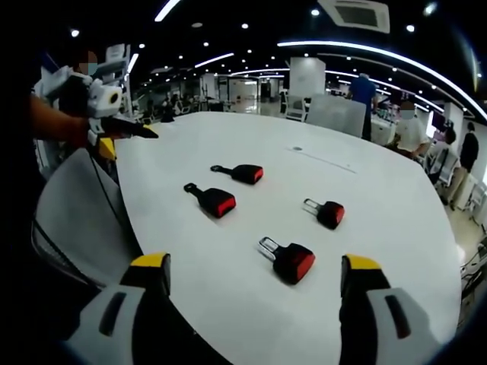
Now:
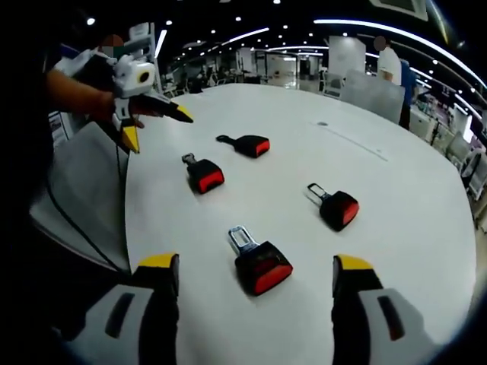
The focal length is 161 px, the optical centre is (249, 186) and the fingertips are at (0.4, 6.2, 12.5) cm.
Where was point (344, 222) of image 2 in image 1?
[337, 222]
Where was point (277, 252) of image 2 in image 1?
[303, 247]
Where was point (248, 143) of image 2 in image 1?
[245, 171]
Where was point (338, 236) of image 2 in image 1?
[334, 232]
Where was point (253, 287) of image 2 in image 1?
[294, 274]
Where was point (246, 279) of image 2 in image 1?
[287, 270]
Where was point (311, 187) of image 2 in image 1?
[306, 201]
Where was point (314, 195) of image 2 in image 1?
[310, 207]
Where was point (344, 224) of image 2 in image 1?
[337, 224]
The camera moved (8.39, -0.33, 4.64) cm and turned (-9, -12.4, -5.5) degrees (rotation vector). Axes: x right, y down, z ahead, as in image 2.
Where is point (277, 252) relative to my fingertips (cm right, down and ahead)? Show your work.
Match in image 1: (303, 247)
Lens distortion: small
Corrected for the turn = (303, 247) rotated by (9, 12.4, 5.5) degrees = (336, 231)
Shift in x = 336 − 277 = 59 px
Pixels from centre = 336 − 249 = 87 px
Depth = (focal length × move right − pixels from centre × move ahead) / shift = (161 × 8.39 − 87 × 4.64) / 59 = (1350.79 − 403.68) / 59 = 947.11 / 59 = 16.1 cm
Right of the camera ≈ 3.0 cm
Down from the camera ≈ 7.1 cm
From the fingertips = (right, down, depth) − fingertips = (3.0, 7.1, 16.1) − (0.4, 6.2, 12.5) = (2.6, 0.9, 3.6) cm
Between the fingers? no
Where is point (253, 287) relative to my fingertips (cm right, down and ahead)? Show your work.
Match in image 1: (294, 274)
Lens distortion: too large to triangulate
Estimated depth ≈ 13.4 cm
Right of the camera ≈ 0.4 cm
Down from the camera ≈ 9.7 cm
From the fingertips = (right, down, depth) − fingertips = (0.4, 9.7, 13.4) − (0.4, 6.2, 12.5) = (0.0, 3.5, 0.9) cm
Between the fingers? no
